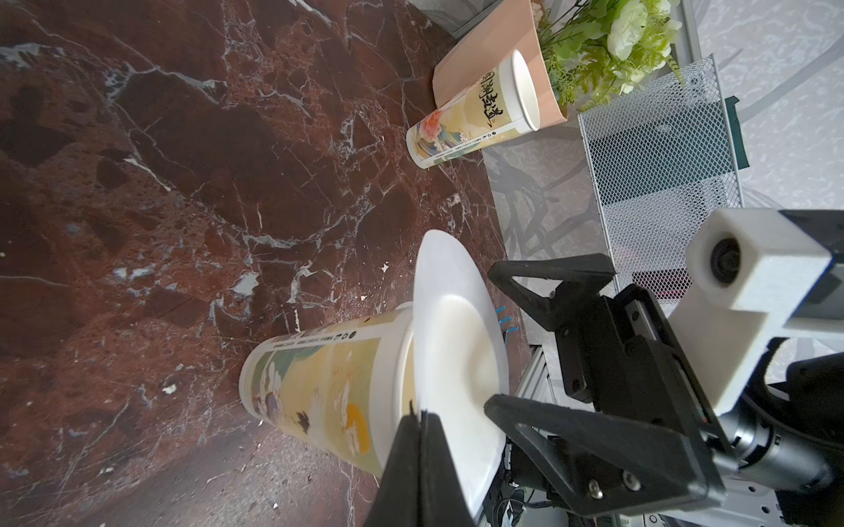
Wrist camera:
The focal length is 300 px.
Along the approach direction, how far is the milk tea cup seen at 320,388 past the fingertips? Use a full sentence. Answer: The forward offset of the milk tea cup seen at 320,388 from the gripper's fingertips along the tool axis is 4.1 cm.
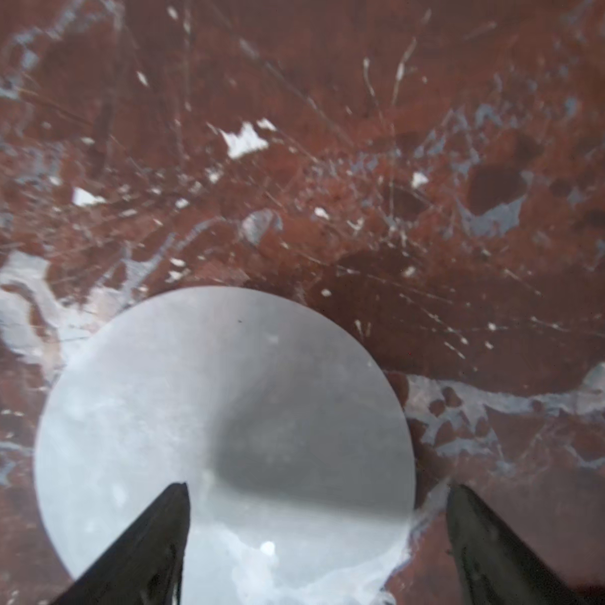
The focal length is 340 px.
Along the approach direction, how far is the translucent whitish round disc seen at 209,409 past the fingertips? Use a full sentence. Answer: The forward offset of the translucent whitish round disc seen at 209,409 from the gripper's fingertips along the tool axis is 2.0 cm.
